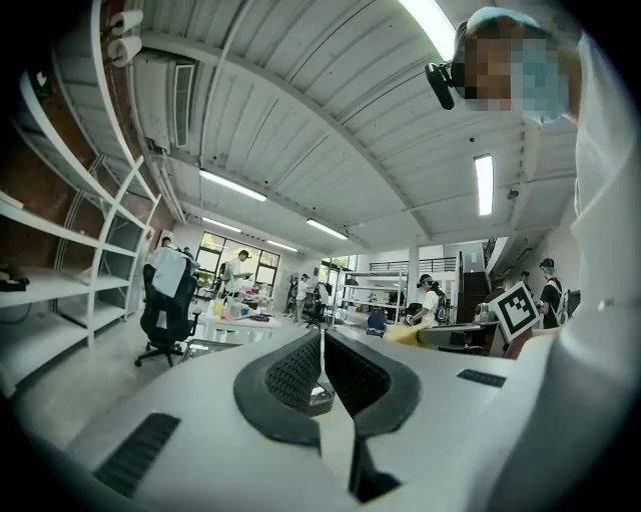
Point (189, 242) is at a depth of 4.16 metres.
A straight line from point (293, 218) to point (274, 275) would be 2.57 metres long.
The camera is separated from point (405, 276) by 3.60 metres.
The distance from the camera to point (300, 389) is 0.07 metres.
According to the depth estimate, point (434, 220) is 2.81 metres from the camera.
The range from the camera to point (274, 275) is 5.49 metres.
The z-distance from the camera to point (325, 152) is 1.84 metres.
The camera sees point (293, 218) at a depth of 3.89 metres.
